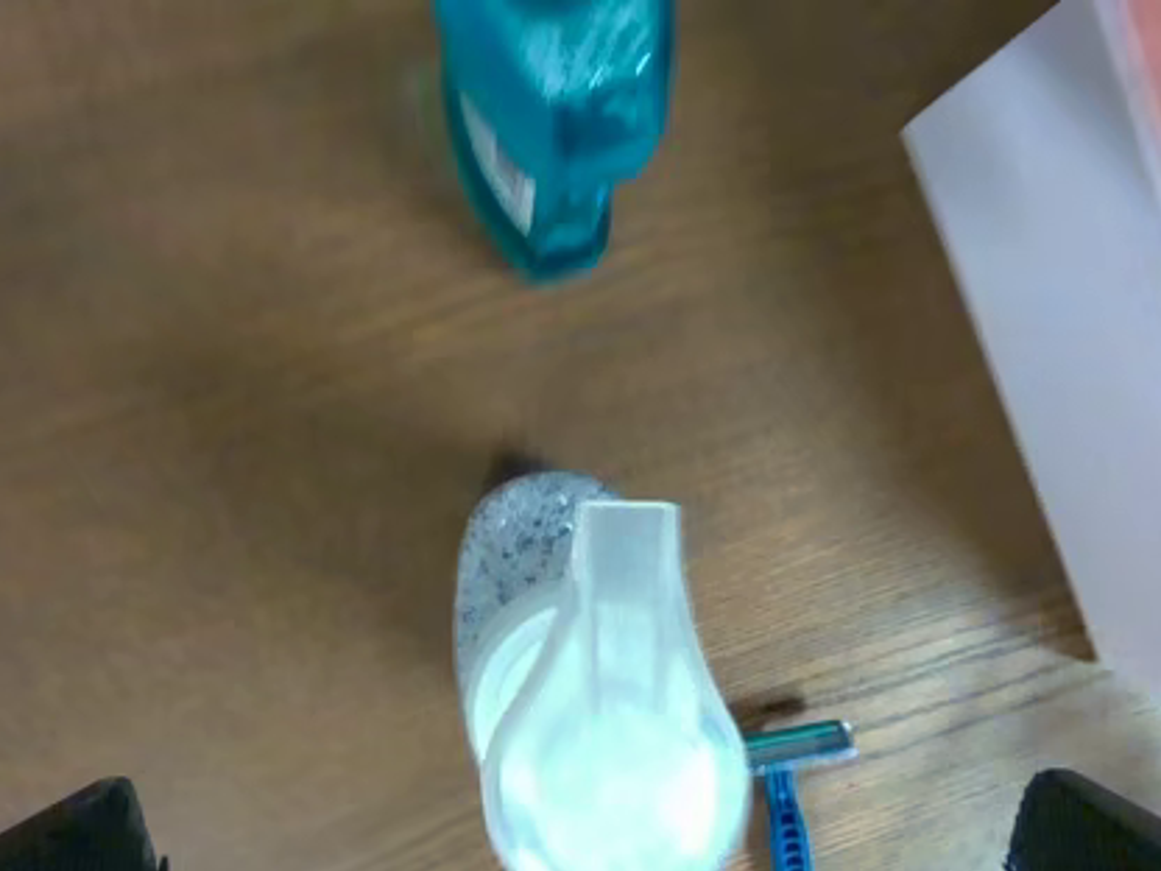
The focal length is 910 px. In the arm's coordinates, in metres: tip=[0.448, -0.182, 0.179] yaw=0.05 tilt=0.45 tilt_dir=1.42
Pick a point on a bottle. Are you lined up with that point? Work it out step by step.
Bottle: at (601, 724)
Spot straight below the gripper: (572, 764)
Error right in the image ≈ 0.004 m
Error up in the image ≈ 0.005 m
Image right, in the arm's axes = (cos(yaw), sin(yaw)) = (cos(0.05), sin(0.05)) = (0.999, 0.050)
Image up, in the arm's axes = (-sin(yaw), cos(yaw)) = (-0.050, 0.999)
Move = error right × image right + error up × image up = 0.004 × (0.999, 0.050) + 0.005 × (-0.050, 0.999) = (0.004, 0.005) m
Goal = tip + move = (0.448, -0.182) + (0.004, 0.005) = (0.452, -0.177) m
Distance to move = √(0.004² + 0.005²) = 0.006 m
Lined up (within 0.02 m)? 0.006 < 0.02, so yes
